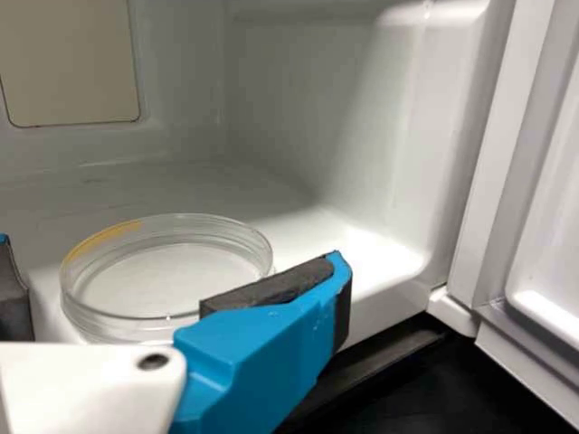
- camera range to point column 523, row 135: 17.7 cm
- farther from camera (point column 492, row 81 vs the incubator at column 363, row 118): the incubator at column 363, row 118
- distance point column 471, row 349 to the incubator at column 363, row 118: 15.2 cm
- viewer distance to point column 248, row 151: 37.9 cm
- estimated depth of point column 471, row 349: 24.3 cm
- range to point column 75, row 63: 33.0 cm
